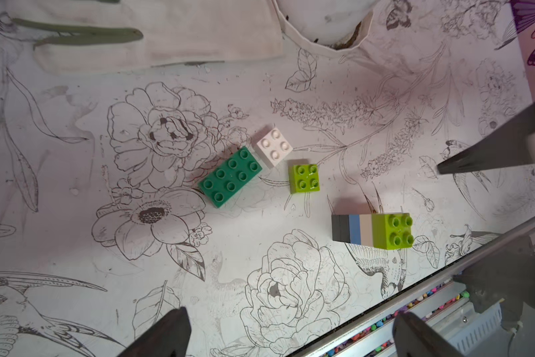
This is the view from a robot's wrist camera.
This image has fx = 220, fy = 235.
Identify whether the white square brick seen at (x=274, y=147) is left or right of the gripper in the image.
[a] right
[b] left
[b] left
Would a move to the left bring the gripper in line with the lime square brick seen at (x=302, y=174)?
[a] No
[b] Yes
[a] No
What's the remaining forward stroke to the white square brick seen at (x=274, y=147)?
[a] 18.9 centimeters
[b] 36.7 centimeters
[a] 18.9 centimeters
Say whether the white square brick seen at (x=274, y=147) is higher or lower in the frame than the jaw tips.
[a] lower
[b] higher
[b] higher
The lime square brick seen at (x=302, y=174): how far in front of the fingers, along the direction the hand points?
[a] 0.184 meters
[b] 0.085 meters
[a] 0.184 meters
